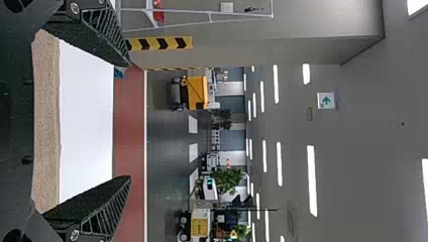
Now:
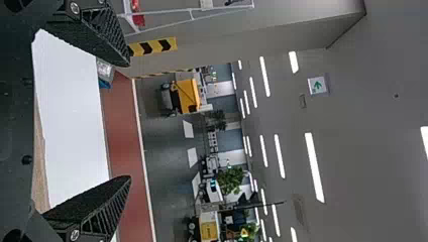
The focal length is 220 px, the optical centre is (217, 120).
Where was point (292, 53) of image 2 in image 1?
[305, 65]
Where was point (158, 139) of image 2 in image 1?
[162, 132]
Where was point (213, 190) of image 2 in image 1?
[209, 187]
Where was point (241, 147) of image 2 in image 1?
[243, 149]
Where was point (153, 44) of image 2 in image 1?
[170, 41]
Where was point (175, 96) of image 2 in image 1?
[184, 91]
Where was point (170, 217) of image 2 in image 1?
[163, 209]
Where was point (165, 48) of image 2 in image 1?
[180, 46]
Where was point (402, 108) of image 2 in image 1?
[406, 137]
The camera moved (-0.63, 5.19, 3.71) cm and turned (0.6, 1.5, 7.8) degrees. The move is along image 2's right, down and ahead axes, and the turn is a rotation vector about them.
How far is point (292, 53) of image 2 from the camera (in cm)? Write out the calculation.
In image 1: (305, 65)
Lens distortion: small
With the camera's turn undone = (305, 65) rotated by (-0.6, -1.5, -7.8) degrees = (290, 57)
Shift in y = 57 - 53 = 4 px, too small to triangulate
Estimated depth ≈ 416.2 cm
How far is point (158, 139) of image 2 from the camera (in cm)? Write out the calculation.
In image 1: (162, 132)
Lens distortion: small
With the camera's turn undone = (162, 132) rotated by (-0.6, -1.5, -7.8) degrees = (158, 142)
Shift in y = 142 - 139 = 3 px, too small to triangulate
Estimated depth ≈ 408.8 cm
